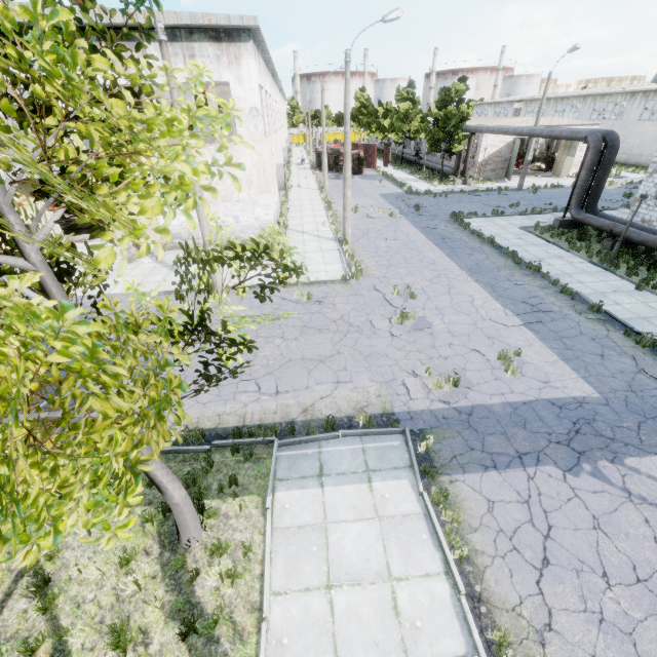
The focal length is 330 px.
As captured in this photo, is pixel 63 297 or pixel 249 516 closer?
pixel 63 297

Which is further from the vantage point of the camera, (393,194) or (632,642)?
(393,194)

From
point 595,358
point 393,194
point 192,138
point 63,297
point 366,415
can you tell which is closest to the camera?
point 192,138

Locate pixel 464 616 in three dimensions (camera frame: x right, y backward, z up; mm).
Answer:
(2074, -5008, -4390)

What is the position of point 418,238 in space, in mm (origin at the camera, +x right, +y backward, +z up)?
(5511, -20156, 5511)

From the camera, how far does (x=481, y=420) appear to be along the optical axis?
8.16 metres

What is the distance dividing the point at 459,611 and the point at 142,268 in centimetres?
1869

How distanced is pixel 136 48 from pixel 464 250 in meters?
17.6

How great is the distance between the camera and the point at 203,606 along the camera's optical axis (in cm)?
521

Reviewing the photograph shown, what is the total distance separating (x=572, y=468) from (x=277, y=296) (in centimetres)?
1121

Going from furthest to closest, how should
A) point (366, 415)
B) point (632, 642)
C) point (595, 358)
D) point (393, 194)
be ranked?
point (393, 194)
point (595, 358)
point (366, 415)
point (632, 642)

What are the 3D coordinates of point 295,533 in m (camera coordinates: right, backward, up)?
(-0.62, -6.08, -3.79)

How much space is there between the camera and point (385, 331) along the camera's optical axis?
11664mm

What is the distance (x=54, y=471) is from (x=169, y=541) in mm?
5011

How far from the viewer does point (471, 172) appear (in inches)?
1463

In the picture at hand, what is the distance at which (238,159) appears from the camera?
17484 mm

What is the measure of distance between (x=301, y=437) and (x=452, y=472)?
3391 mm

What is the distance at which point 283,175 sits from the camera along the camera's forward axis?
1000 inches

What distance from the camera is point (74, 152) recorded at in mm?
2963

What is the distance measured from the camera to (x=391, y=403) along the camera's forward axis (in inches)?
343

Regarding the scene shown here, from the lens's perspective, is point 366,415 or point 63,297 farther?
point 366,415

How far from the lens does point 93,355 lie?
2055mm

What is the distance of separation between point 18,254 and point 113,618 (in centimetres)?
554
